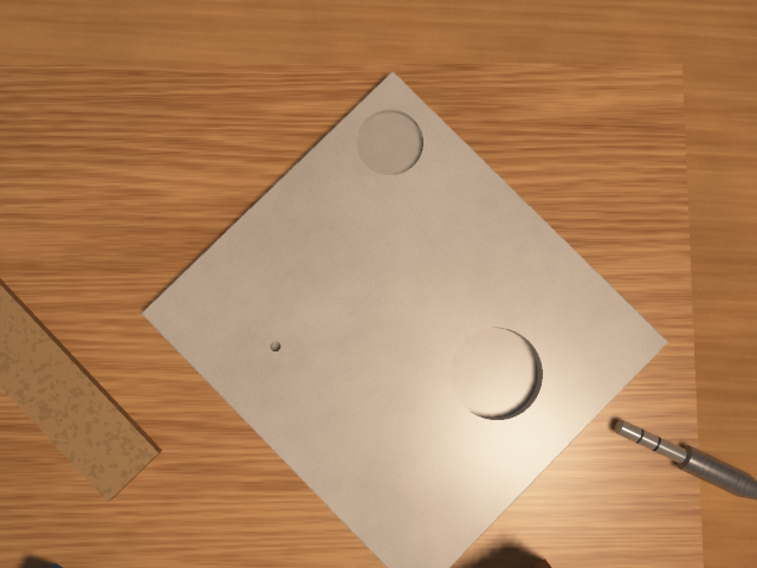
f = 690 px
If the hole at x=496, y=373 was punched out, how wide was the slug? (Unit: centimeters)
4
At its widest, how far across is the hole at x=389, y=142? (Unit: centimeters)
3
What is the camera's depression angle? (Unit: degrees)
85
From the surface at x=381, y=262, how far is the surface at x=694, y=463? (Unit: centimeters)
15
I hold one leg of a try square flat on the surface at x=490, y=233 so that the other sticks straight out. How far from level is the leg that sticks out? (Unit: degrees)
90
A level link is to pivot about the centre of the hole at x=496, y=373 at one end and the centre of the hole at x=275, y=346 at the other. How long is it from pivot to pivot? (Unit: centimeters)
9
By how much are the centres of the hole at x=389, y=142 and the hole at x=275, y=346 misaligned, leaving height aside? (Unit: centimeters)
10
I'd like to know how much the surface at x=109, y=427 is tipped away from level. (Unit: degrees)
0
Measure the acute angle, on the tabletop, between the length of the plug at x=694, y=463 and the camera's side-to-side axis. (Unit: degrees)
25
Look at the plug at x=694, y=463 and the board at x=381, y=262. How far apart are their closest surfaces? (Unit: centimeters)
1
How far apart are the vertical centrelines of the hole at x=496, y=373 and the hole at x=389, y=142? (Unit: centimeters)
11
